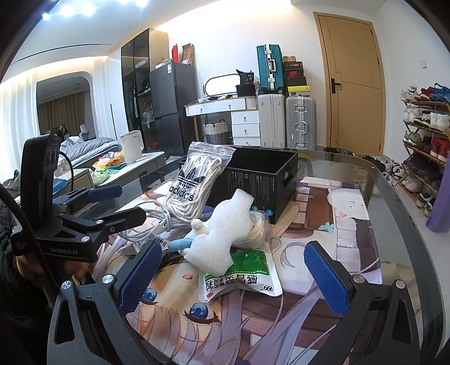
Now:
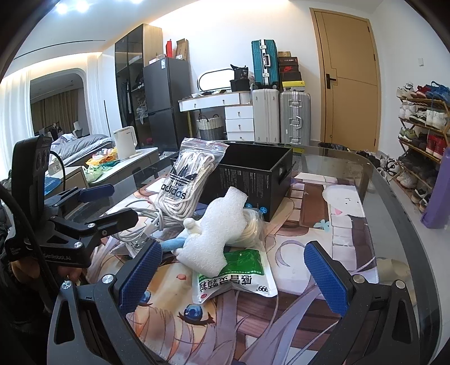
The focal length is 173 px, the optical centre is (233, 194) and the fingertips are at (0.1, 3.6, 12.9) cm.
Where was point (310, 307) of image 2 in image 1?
[314, 307]
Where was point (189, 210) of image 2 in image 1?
[197, 212]
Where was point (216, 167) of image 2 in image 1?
[223, 170]
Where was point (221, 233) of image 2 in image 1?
[228, 233]
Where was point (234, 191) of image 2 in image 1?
[241, 193]
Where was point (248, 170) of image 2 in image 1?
[254, 173]
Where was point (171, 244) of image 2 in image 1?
[178, 244]
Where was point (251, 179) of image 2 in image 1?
[257, 182]
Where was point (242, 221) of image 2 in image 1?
[249, 222]
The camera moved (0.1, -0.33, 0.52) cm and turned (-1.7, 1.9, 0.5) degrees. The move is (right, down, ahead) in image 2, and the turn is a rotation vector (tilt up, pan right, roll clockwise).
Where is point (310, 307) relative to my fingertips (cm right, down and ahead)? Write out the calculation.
Same point in image 1: (314, 307)
Lens distortion: too large to triangulate
Estimated depth ≈ 11.8 cm
Right of the camera ≈ 6.9 cm
Down from the camera ≈ 10.1 cm
Offset = (right, down, depth) − fingertips = (6.9, 10.1, 11.8) − (0.1, 3.6, 12.9) = (6.8, 6.5, -1.1) cm
Between the fingers? no
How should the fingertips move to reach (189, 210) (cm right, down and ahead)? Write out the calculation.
Same point in image 1: (197, 212)
Lens distortion: small
Without the rotation = (197, 212) rotated by (1.7, -1.9, -0.5) degrees = (191, 207)
Shift in y = 207 − 210 = -3 px, too small to triangulate
Estimated depth ≈ 20.6 cm
Right of the camera = (x − centre x) × depth / focal length = (189 − 233) × 20.6 / 173 = -5.2 cm
Down from the camera = (y − centre y) × depth / focal length = (210 − 194) × 20.6 / 173 = 1.9 cm
Offset = (right, down, depth) − fingertips = (-5.2, 1.9, 20.6) − (0.1, 3.6, 12.9) = (-5.3, -1.7, 7.7) cm
Between the fingers? no
